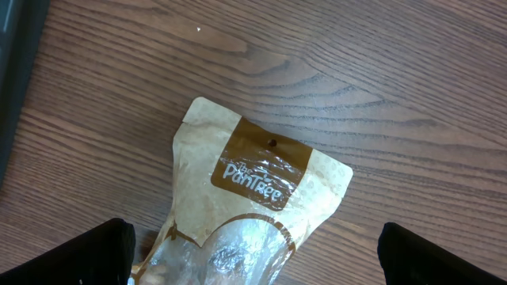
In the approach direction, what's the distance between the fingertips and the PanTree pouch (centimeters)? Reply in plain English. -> The PanTree pouch is 10.8 centimeters ahead.
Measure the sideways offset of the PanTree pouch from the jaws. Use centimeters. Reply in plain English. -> From here, 0.4 centimeters right.
